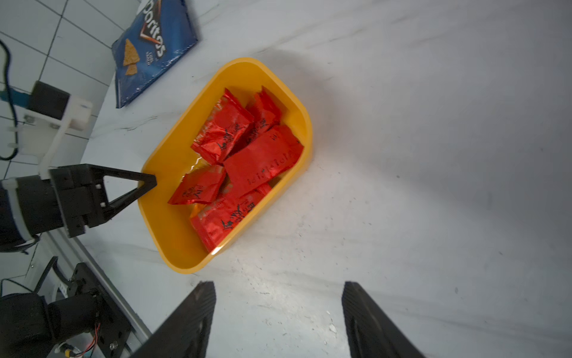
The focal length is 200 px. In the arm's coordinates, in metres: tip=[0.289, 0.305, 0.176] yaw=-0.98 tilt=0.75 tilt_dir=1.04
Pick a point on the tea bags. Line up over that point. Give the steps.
Tea bags: pixel (247, 155)
Going straight down, the gripper lands at: (330, 251)
Gap right in the image ≈ -0.093 m
Gap up in the image ≈ 0.108 m
Image right, in the arm's axes = (cos(yaw), sin(yaw)) = (cos(-0.98), sin(-0.98)) = (0.557, -0.830)
Image up, in the arm's axes = (-sin(yaw), cos(yaw)) = (0.830, 0.557)
Move = gap right * image right + gap up * image up = -0.093 * (0.557, -0.830) + 0.108 * (0.830, 0.557) = (0.038, 0.137) m
Goal = tip + move = (0.289, 0.305) + (0.038, 0.137) = (0.327, 0.442) m
Length of the move = sqrt(0.038^2 + 0.137^2) = 0.142 m
Lined up before the move (within 0.02 m)? 0.142 >= 0.02, so no
